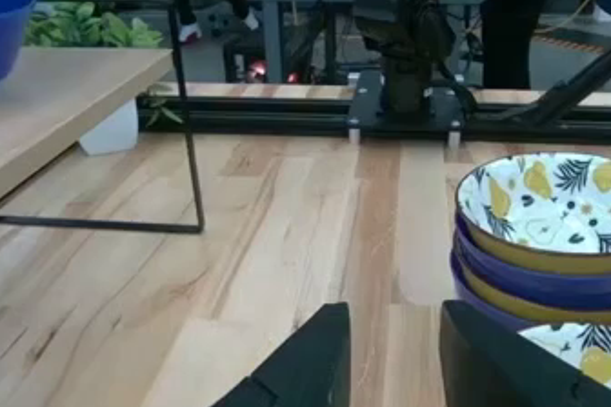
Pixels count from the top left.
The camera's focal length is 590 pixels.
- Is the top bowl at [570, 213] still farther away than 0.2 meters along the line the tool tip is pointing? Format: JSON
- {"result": true}
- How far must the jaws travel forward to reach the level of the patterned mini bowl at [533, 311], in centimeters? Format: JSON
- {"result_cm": 17.7}
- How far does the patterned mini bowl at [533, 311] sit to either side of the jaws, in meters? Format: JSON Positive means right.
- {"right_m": 0.087}
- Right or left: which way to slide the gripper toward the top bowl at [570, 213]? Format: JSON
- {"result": "right"}
